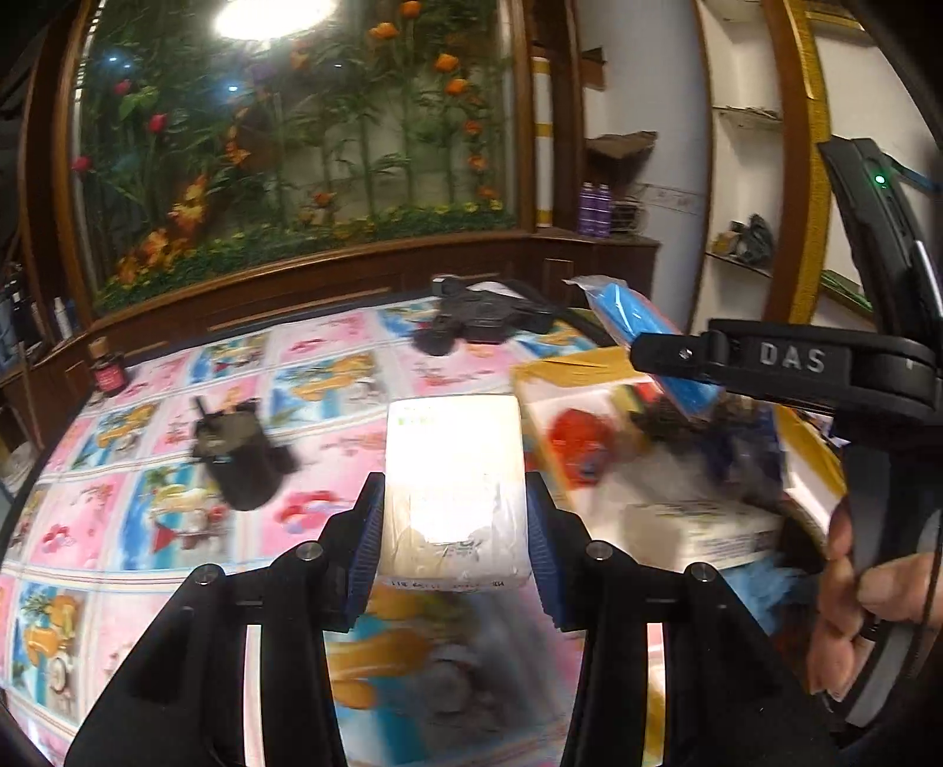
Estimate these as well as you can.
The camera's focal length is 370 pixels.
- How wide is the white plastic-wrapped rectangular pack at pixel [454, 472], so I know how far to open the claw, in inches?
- ~1.7 inches
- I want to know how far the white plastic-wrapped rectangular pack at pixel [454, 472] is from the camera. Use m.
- ~0.108 metres
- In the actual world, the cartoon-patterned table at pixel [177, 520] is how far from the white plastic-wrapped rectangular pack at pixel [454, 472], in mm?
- ~255 millimetres
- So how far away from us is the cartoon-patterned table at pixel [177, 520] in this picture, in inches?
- ~8.4 inches
